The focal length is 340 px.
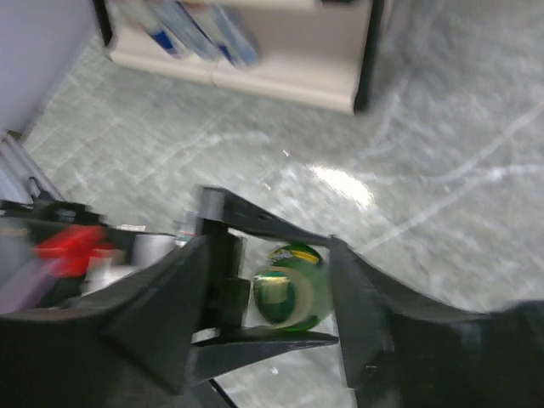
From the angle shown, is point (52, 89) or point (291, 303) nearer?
point (291, 303)

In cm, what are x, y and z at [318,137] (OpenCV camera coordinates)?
(5.6, -9.1, 46.8)

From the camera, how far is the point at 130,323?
0.237 feet

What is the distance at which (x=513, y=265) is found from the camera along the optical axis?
0.364 m

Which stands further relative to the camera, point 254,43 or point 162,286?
point 254,43

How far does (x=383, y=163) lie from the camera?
0.431 metres

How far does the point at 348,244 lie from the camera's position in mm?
429

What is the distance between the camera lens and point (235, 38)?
0.433 m

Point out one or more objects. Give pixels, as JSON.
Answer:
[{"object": "gold cap", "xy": [285, 293]}]

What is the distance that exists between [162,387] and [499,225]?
1.314 ft

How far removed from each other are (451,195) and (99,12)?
0.630 meters

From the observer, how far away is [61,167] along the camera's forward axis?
25.18 inches

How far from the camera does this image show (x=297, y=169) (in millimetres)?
470

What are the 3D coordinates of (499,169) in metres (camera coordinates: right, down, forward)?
(0.256, -0.038, 0.384)

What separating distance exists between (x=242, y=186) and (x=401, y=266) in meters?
0.244

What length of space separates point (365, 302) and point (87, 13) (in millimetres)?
837

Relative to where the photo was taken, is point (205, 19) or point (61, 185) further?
point (61, 185)

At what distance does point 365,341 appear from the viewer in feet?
0.257
